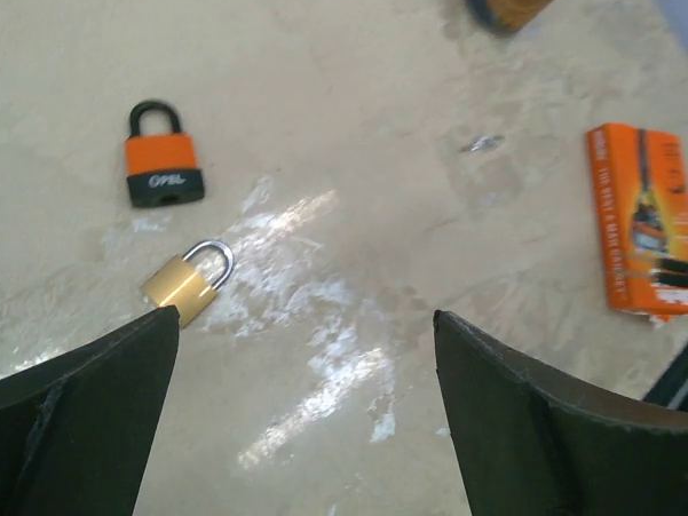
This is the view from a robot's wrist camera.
Prompt: Annotating this image, I draw a line starting at the small brass padlock at pixel (178, 284) and ending at the gripper. Does it head left or right?
Response: Right

Prompt: From the camera's view, which side of the gripper is the black shackle on, left or right?
Response: Left

Prompt: Would the NumPy slice img[:, img.shape[1] // 2:] include the orange-bodied padlock at pixel (165, 173)?
Response: No

Prompt: I want a half-size crop that includes the black shackle. Which half do I discard, left or right?
Response: Right

